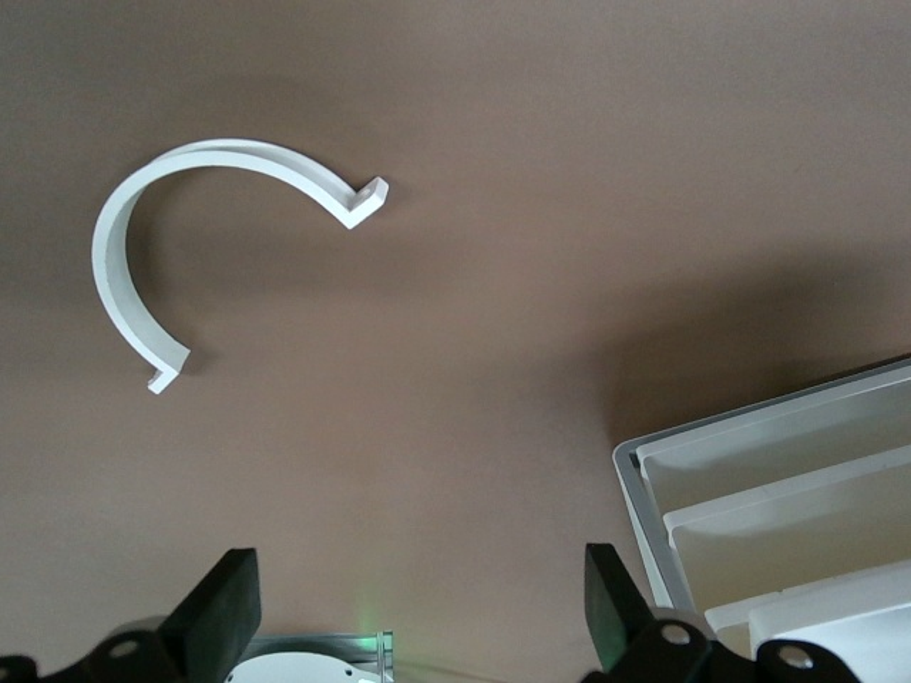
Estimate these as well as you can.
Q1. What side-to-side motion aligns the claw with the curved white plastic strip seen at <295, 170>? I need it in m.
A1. 0.073 metres to the left

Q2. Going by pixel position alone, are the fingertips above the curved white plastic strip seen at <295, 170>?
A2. no

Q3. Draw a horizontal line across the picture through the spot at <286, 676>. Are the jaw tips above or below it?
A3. above

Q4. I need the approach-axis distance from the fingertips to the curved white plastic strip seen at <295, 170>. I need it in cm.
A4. 12.5 centimetres

